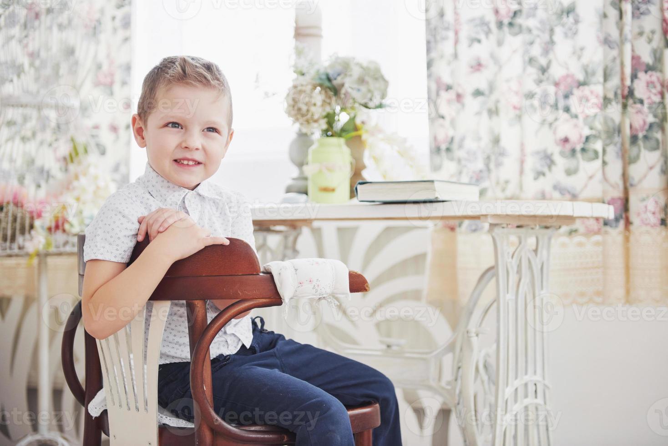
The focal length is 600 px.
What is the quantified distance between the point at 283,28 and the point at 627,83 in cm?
117

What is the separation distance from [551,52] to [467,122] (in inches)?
12.0

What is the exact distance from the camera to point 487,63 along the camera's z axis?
1.77 meters

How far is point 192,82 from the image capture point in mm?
923

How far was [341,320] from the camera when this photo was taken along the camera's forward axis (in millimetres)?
2021

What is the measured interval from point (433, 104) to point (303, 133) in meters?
0.40

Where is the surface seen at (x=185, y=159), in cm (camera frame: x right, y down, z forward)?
(-24, -10, 96)

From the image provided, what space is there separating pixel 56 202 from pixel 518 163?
1566 mm

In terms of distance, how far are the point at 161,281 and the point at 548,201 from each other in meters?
0.79

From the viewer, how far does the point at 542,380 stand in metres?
1.41

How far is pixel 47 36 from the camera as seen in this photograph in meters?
2.14

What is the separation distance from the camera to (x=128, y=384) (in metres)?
0.80

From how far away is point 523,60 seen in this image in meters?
1.74

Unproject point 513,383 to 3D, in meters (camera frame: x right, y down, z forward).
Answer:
(0.41, 0.36, 1.36)

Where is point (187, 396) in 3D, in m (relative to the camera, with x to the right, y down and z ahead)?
(-0.22, 0.26, 0.88)

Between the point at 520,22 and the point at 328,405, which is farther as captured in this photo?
the point at 520,22

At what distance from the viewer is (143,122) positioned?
0.98 metres

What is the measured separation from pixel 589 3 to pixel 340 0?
2.69 feet

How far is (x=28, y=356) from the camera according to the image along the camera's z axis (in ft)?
7.32

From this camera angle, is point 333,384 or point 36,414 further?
point 36,414

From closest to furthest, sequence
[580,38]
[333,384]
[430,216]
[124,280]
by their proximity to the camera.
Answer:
1. [124,280]
2. [333,384]
3. [430,216]
4. [580,38]

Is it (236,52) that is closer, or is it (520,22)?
(520,22)

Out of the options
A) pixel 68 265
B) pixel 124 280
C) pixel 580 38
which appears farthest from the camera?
pixel 68 265
